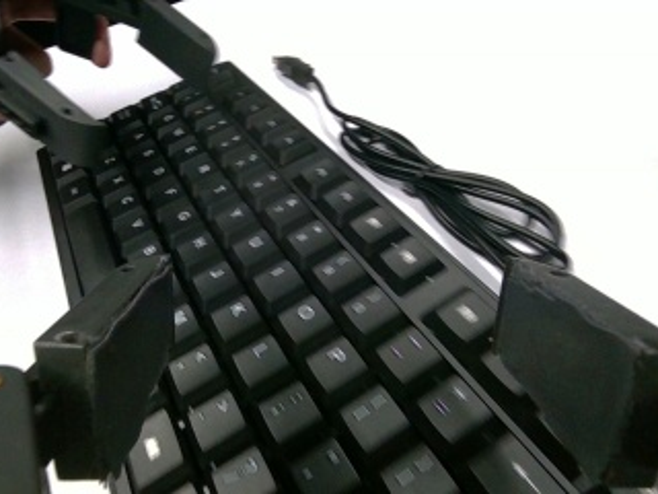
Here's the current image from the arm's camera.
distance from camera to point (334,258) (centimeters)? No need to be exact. From the lens, point (334,258) is about 16 centimeters away.
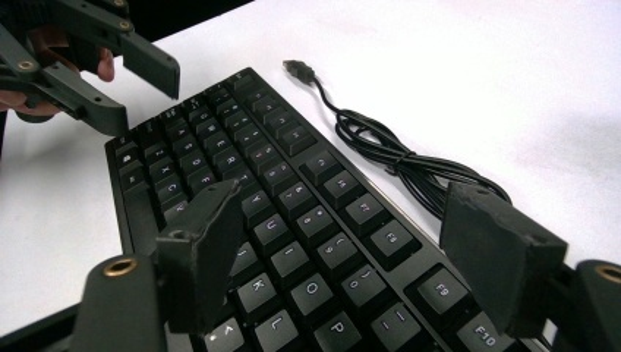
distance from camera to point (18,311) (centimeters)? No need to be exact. From the lens, point (18,311) is about 17 centimeters away.
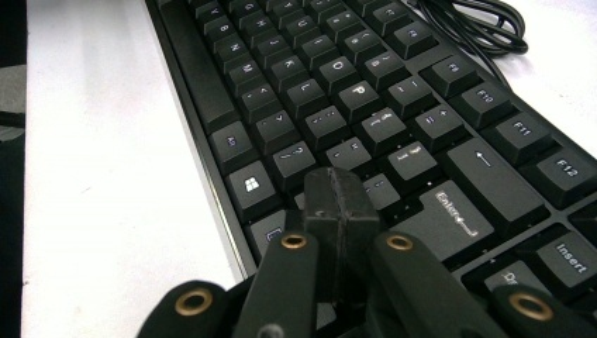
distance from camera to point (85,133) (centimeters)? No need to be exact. From the lens, point (85,133) is about 17 centimeters away.
